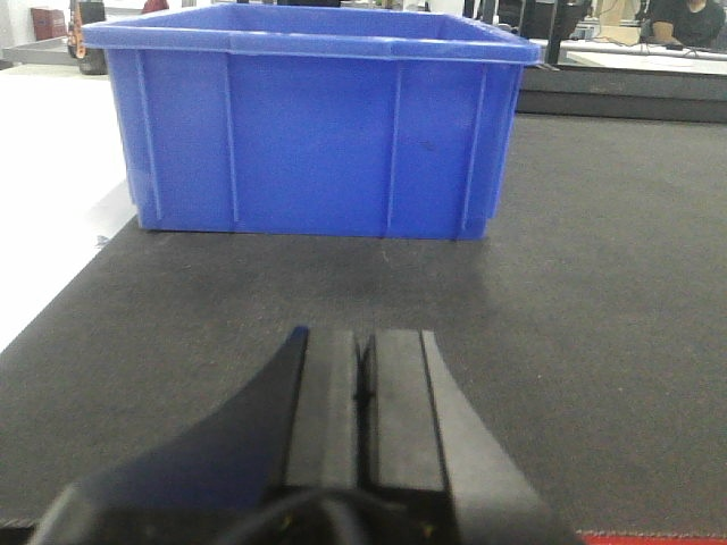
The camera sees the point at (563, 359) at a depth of 354 millimetres.
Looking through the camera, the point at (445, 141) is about 467 millimetres away.
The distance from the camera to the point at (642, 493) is 261 millimetres.
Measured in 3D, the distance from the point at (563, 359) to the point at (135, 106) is 364 millimetres.
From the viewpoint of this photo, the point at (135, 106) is 443 millimetres away.
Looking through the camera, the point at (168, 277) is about 427 millimetres away.
